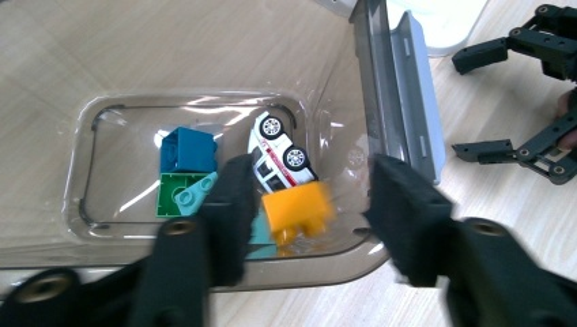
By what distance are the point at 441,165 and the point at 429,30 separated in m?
0.208

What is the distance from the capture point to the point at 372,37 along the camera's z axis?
143mm

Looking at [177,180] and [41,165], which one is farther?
[41,165]

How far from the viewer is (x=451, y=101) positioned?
272mm

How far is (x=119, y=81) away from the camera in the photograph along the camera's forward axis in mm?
259

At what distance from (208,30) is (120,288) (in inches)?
10.57

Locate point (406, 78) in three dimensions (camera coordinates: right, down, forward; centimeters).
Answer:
(5.8, -4.2, 14.5)

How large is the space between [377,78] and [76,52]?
268 mm

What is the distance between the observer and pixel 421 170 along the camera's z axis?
13.4 centimetres

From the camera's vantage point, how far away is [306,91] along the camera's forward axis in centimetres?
26.8

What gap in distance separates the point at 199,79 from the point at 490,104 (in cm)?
26.9

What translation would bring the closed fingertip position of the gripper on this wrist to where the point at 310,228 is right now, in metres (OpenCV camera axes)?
(0.006, 0.036, 0.084)

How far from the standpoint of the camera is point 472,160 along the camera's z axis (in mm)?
242

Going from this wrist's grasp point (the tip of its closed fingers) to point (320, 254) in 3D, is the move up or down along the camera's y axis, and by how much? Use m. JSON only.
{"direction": "down", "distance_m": 0.025}

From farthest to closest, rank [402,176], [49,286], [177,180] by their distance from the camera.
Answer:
1. [177,180]
2. [402,176]
3. [49,286]

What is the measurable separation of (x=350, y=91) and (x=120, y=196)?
0.194 m

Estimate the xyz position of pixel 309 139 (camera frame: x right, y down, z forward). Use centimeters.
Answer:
(1.8, -2.1, 25.5)

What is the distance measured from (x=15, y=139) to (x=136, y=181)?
4.22 inches

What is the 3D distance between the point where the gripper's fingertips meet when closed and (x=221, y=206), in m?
0.045

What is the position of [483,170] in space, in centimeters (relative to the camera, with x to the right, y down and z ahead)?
(16.9, 0.6, 25.4)

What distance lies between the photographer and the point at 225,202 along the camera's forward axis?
0.078 metres

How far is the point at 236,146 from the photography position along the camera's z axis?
0.249 metres

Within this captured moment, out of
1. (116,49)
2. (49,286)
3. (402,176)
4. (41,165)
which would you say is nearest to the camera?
(49,286)

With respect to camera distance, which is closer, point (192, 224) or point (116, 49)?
point (192, 224)

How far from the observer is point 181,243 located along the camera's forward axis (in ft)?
0.221

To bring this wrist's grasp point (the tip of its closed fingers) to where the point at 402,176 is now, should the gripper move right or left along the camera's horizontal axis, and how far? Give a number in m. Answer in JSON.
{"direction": "right", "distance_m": 0.025}
